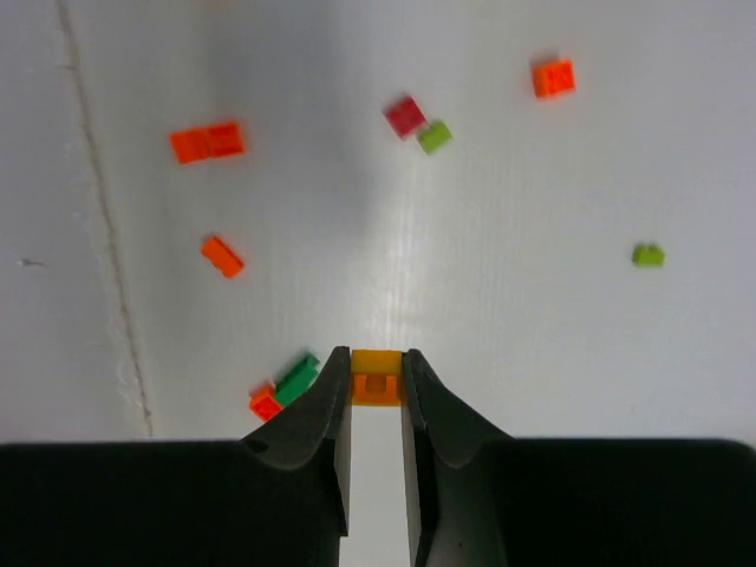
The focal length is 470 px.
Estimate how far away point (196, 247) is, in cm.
25.8
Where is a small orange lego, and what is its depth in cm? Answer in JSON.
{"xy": [264, 404], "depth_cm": 28.6}
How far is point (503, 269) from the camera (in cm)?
28.0
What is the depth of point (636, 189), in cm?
27.1
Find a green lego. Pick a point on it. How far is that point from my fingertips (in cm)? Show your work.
Where the fingertips would meet: at (377, 356), depth ≈ 14.9 cm
Green lego: at (437, 135), depth ≈ 24.6 cm
Ahead = object depth - fingertip depth = 24.6 - 14.9 = 9.7 cm
Right of the fingertips ≈ 3.0 cm
Down from the fingertips ≈ -10.3 cm
Total distance = √(ahead² + right² + down²) = √(9.7² + 3.0² + (-10.3)²) = 14.5 cm
